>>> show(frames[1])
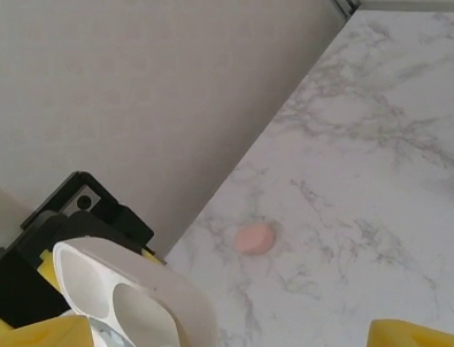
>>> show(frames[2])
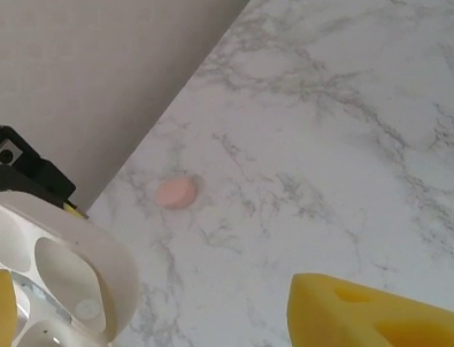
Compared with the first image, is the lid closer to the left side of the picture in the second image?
Yes

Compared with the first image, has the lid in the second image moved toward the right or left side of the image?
Left

